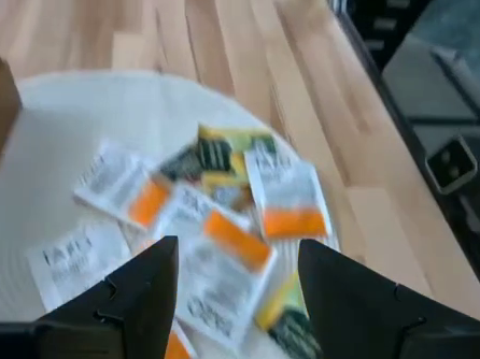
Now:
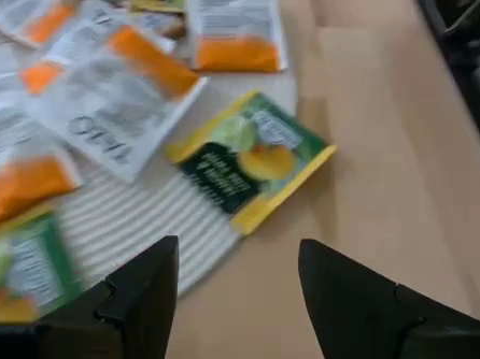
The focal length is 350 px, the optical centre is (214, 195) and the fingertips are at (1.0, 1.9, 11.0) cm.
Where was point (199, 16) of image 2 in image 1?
[262, 191]
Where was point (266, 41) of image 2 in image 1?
[313, 208]
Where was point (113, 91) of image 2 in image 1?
[212, 272]
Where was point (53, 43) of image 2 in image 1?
[156, 227]
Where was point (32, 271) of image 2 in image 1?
out of view
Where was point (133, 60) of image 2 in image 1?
[224, 242]
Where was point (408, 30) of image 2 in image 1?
[412, 186]
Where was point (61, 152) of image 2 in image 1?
[179, 329]
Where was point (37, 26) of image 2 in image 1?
[138, 209]
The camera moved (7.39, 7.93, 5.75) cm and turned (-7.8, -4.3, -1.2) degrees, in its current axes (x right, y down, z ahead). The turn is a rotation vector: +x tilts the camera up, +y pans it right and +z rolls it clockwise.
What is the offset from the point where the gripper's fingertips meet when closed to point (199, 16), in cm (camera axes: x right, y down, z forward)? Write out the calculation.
Same point in image 1: (262, 191)
Lens distortion: small
With the camera's turn undone = (262, 191) rotated by (7.8, 4.3, 1.2) degrees = (290, 144)
Shift in y = 144 - 16 = 128 px
Pixels from centre = 144 - 195 = -51 px
Depth = (focal length · move down - pixels from centre · move ahead) / shift = (350 · 7.93 - (-51) · 5.75) / 128 = (2775.5 - (-293.25)) / 128 = 3068.75 / 128 = 24.0 cm
Right of the camera = (x - centre x) · depth / focal length = (199 - 214) · 24.0 / 350 = -1.0 cm
Down from the camera = (y - centre y) · depth / focal length = (16 - 195) · 24.0 / 350 = -12.3 cm
Offset = (right, down, depth) - fingertips = (-1.0, -12.3, 24.0) - (1.0, 1.9, 11.0) = (-2.0, -14.2, 13.0) cm
Is that point where the fingertips would close? no
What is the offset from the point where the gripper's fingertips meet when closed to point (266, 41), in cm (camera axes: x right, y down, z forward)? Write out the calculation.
Same point in image 1: (313, 208)
Lens distortion: small
With the camera's turn undone = (313, 208) rotated by (7.8, 4.3, 1.2) degrees = (343, 162)
Shift in y = 162 - 41 = 121 px
Pixels from centre = 162 - 195 = -33 px
Depth = (focal length · move down - pixels from centre · move ahead) / shift = (350 · 7.93 - (-33) · 5.75) / 121 = (2775.5 - (-189.75)) / 121 = 2965.25 / 121 = 24.5 cm
Right of the camera = (x - centre x) · depth / focal length = (266 - 214) · 24.5 / 350 = 3.6 cm
Down from the camera = (y - centre y) · depth / focal length = (41 - 195) · 24.5 / 350 = -10.8 cm
Offset = (right, down, depth) - fingertips = (3.6, -10.8, 24.5) - (1.0, 1.9, 11.0) = (2.6, -12.7, 13.5) cm
Is that point where the fingertips would close? no
